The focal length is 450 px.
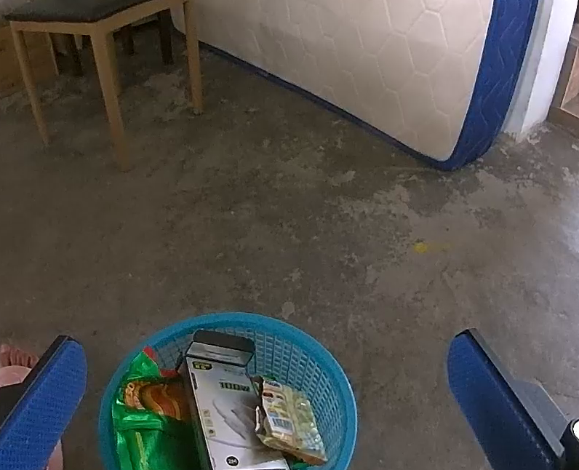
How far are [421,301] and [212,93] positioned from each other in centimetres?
96.0

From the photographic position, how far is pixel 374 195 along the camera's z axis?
3.296 ft

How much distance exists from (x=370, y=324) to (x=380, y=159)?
19.85 inches

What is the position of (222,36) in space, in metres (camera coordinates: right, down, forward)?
(-0.241, -0.733, 1.533)

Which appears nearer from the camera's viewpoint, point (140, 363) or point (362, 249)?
point (140, 363)

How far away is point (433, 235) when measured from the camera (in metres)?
0.909

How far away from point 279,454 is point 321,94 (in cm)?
108.4

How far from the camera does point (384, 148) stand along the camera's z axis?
114.5 cm

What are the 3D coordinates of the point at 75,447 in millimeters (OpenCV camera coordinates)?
(-315, 324, 563)

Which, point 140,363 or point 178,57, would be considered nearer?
point 140,363

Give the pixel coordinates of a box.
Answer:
[244, 431]

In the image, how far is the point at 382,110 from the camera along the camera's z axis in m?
1.125

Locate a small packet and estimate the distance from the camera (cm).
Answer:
(289, 417), 42.9 cm

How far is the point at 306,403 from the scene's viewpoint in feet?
1.582

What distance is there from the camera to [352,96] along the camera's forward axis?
1.185 m

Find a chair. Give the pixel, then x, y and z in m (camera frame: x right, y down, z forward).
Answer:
(105, 5), at (-0.398, -0.502, 0.830)

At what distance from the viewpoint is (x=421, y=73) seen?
0.983 m

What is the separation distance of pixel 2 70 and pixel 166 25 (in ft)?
2.221

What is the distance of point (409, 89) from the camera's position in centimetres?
103.1

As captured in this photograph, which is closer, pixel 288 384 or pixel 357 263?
pixel 288 384
